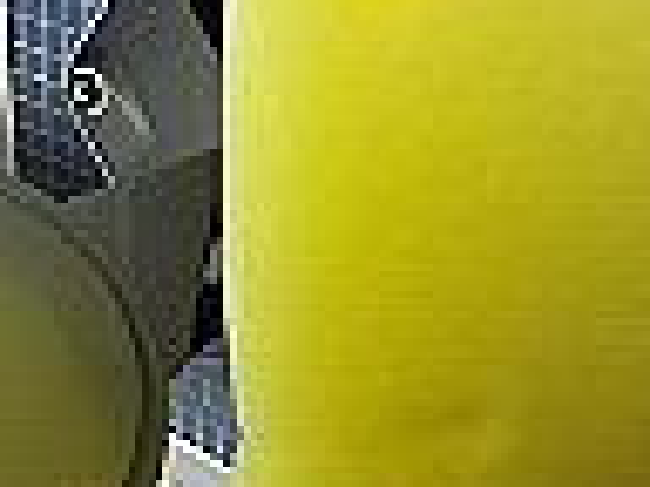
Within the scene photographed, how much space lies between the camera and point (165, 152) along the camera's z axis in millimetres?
653

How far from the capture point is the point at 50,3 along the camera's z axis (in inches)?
39.77

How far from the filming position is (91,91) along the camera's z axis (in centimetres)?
67.4

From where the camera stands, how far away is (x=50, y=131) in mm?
1134

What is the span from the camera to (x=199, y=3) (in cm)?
59.7

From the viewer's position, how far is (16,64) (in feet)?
3.62

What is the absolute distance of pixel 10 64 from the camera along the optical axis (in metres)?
1.11
